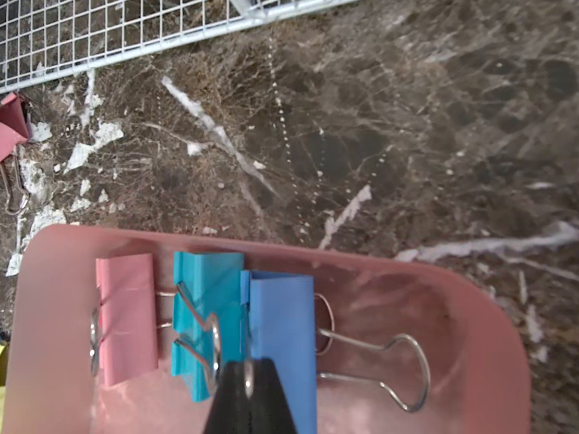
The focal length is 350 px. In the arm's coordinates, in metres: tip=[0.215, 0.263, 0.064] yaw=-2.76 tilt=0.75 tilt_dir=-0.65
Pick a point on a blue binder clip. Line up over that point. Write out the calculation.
Blue binder clip: pixel (283, 328)
Going straight down, the gripper lands at: (285, 348)
Gap right in the image ≈ -0.001 m
Gap up in the image ≈ 0.007 m
Image right, in the arm's axes = (cos(yaw), sin(yaw)) = (cos(-2.76), sin(-2.76)) = (-0.928, -0.372)
Image up, in the arm's axes = (-sin(yaw), cos(yaw)) = (0.372, -0.928)
Move = gap right · image right + gap up · image up = -0.001 · (-0.928, -0.372) + 0.007 · (0.372, -0.928) = (0.004, -0.006) m
New position = tip + move = (0.215, 0.263) + (0.004, -0.006) = (0.219, 0.257) m
Length of the move = √(0.004² + (-0.006)²) = 0.007 m
Lined up to begin with (within 0.02 m)? 0.007 < 0.02, so yes
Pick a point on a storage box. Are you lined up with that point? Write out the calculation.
Storage box: pixel (50, 302)
Going straight down, the gripper lands at: (285, 348)
Gap right in the image ≈ -0.115 m
Gap up in the image ≈ 0.007 m
Image right, in the arm's axes = (cos(yaw), sin(yaw)) = (cos(-2.76), sin(-2.76)) = (-0.928, -0.372)
Image up, in the arm's axes = (-sin(yaw), cos(yaw)) = (0.372, -0.928)
Move = gap right · image right + gap up · image up = -0.115 · (-0.928, -0.372) + 0.007 · (0.372, -0.928) = (0.109, 0.036) m
New position = tip + move = (0.215, 0.263) + (0.109, 0.036) = (0.324, 0.299) m
Length of the move = √(0.109² + 0.036²) = 0.115 m
Lined up (within 0.02 m)? 0.115 ≥ 0.02, so no
